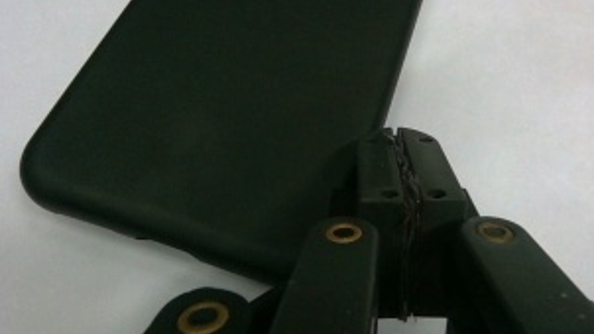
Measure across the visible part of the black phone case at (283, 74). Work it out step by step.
Physical size ≈ 7.6 cm
Opposite edges: (119, 19), (385, 109)
Size in pixels = √((385 - 119)² + (109 - 19)²) = 281 px
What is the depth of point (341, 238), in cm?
7.0
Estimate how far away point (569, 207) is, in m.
0.116
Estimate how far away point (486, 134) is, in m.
0.123
